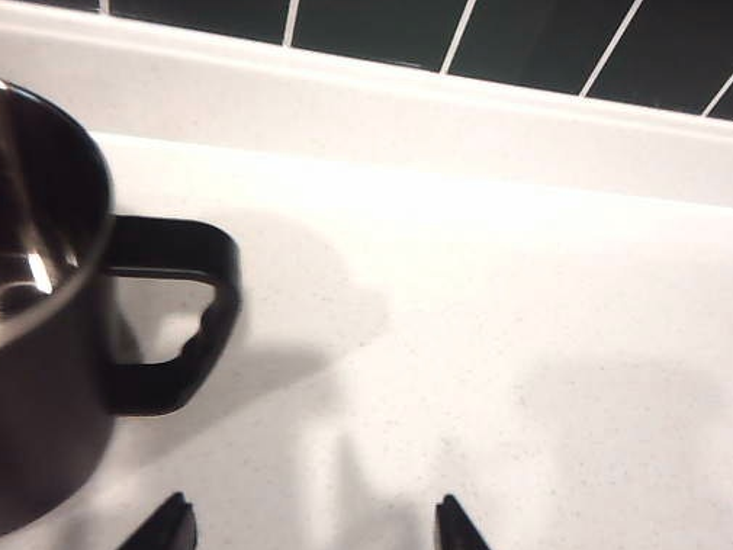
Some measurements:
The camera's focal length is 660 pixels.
Q1. Say the depth of point x=685, y=122.
1: 17 cm
2: 36 cm
A1. 2

Q2. How much extra depth does point x=415, y=57 have over point x=166, y=317?
1: 2 cm
2: 5 cm
3: 3 cm
A2. 2

Q3. What is the distance between point x=166, y=317 and point x=158, y=80, measured point to point?
1: 8 cm
2: 11 cm
3: 5 cm
A3. 2

Q4. From where this photo was taken, how far away is point x=565, y=481?
1: 26 cm
2: 57 cm
3: 12 cm
A4. 1

Q5. What's the 3D distance point x=415, y=57 to point x=74, y=2?
1: 7 cm
2: 15 cm
3: 10 cm
4: 22 cm
A5. 2

Q6. Please tell me the depth of point x=158, y=80 as seen from the camera.
1: 13 cm
2: 20 cm
3: 29 cm
A6. 3

